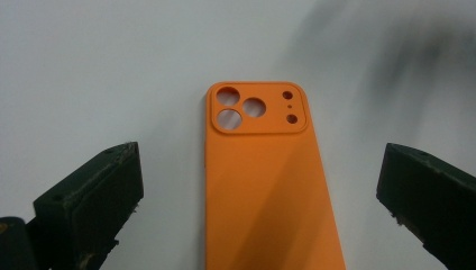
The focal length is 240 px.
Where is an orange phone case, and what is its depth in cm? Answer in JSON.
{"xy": [272, 231], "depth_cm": 13.6}
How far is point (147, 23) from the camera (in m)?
0.222
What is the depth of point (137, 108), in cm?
18.0
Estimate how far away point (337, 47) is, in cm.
22.2
